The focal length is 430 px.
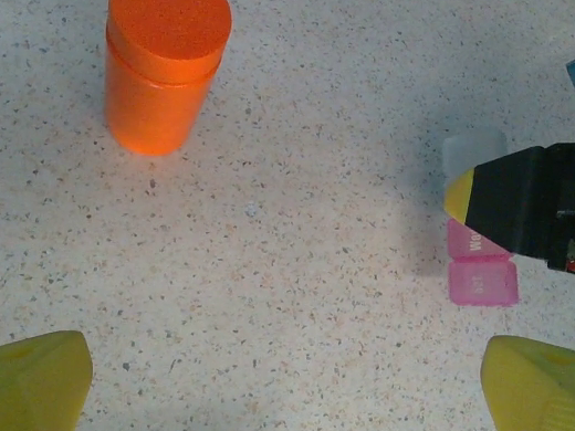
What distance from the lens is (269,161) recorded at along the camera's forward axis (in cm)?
29.6

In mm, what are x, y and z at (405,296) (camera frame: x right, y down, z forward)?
(84, 58, 312)

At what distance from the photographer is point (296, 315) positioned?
278mm

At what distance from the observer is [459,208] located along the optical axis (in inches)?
10.42

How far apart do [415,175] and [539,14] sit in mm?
283

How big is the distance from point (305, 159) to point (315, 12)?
13.1cm

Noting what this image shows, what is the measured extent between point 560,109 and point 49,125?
46.1 centimetres

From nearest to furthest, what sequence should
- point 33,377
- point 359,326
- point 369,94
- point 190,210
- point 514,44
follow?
1. point 33,377
2. point 190,210
3. point 359,326
4. point 369,94
5. point 514,44

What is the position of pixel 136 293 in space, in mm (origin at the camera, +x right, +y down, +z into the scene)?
(-86, 44, 245)

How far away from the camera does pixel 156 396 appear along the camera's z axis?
23.6 centimetres

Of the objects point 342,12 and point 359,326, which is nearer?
point 359,326

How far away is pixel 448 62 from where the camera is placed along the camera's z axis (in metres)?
0.389

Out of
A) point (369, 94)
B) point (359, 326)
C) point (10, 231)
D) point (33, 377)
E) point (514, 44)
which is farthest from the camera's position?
point (514, 44)

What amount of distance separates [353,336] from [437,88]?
0.228 m

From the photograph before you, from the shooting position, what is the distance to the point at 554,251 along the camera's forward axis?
0.724 ft

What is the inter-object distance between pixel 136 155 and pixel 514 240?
223 mm

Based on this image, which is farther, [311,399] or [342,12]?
[342,12]

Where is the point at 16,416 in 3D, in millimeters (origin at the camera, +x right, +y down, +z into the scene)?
(-44, 33, 69)

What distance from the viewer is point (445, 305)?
0.323m

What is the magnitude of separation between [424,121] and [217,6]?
231mm

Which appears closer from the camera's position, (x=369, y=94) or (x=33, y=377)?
(x=33, y=377)

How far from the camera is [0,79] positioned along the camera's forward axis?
0.242m

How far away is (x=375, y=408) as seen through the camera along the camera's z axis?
28.3 cm
